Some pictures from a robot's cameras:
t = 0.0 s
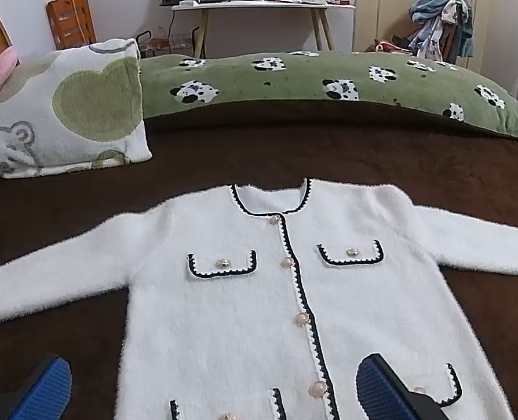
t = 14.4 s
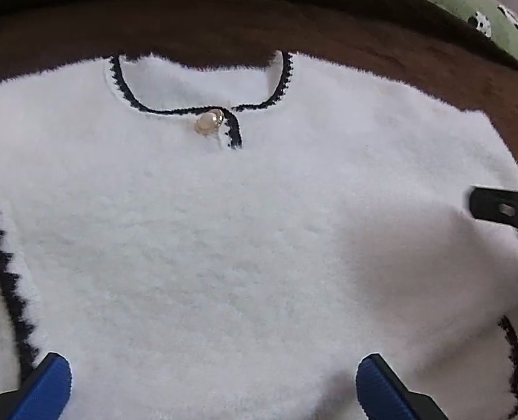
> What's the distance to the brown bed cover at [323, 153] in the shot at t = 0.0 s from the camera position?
87.4 cm
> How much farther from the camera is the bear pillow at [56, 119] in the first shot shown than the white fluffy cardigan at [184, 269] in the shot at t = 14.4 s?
65.7 cm
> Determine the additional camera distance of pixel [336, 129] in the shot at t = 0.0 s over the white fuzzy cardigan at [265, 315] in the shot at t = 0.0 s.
49.6 cm
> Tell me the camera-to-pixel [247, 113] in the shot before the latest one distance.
94.4 cm
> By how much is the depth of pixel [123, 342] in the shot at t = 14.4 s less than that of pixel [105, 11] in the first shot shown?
189.7 cm
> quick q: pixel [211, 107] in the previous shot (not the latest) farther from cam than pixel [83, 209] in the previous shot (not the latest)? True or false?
true
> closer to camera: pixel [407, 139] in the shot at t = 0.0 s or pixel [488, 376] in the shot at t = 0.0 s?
pixel [488, 376] in the shot at t = 0.0 s
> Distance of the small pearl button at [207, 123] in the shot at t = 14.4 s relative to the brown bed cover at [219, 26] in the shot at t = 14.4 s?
24.8 cm
